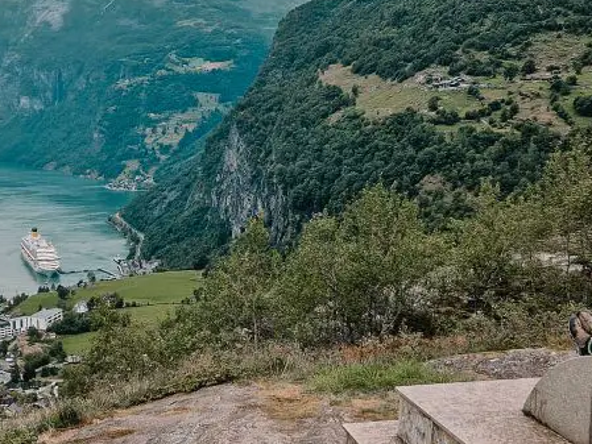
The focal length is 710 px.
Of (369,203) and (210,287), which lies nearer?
(369,203)

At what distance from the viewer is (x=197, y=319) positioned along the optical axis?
34898 mm

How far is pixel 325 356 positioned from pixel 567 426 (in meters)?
9.31

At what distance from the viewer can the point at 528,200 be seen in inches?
1180

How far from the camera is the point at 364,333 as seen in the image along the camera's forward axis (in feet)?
76.9

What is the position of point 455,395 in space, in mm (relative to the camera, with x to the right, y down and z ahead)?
(1772, 1984, 8134)

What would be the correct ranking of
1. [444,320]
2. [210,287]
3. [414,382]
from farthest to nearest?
[210,287]
[444,320]
[414,382]

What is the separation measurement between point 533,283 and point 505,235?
187cm

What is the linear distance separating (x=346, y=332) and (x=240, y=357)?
28.0 ft

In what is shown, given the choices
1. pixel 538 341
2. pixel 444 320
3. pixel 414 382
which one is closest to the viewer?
pixel 414 382

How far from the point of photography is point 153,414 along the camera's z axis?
39.7 ft

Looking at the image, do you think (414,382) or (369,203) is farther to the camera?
(369,203)

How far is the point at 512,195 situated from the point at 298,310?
15.0 m

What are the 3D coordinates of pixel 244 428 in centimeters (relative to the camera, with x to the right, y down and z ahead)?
(-77, 307, 1027)

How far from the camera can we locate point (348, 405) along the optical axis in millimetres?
11102

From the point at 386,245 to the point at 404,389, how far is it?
48.1 feet

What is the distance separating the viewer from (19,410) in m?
15.6

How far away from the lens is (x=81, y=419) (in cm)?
1233

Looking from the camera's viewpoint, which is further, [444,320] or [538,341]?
[444,320]

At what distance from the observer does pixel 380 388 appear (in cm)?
1187

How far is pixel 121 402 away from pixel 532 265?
54.0 ft

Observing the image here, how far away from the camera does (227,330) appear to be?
32054mm

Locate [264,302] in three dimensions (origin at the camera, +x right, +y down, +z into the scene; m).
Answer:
(-1.36, 3.36, 29.10)
